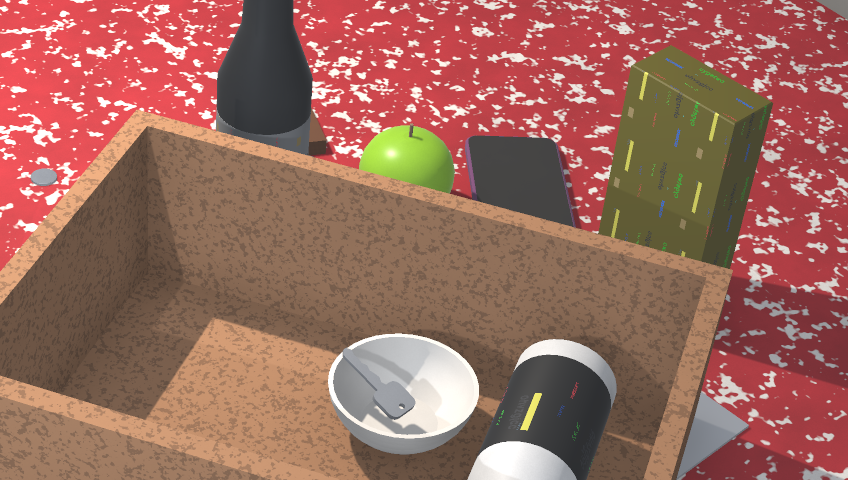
Prompt: Tell me the distance from the viewpoint to the key at (384, 392). Report lengths in centimetres.
Response: 104.1 cm.

Prompt: Under 40 cm from the camera, the surface at (535, 454)? (yes/no)
Response: No.

Prompt: Can you estimate how far the coin at (44, 177) is from the bowl at (423, 379)? Report lengths in centimetres.
Response: 33.1 cm.

Prompt: At what distance from the camera does the coin at (44, 177) appear? Report lengths in centimetres.
Response: 122.4 cm.

Prompt: Compute the depth of the surface at (419, 213) in camera coordinates. Report lengths in centimetres.
Response: 105.1 cm.

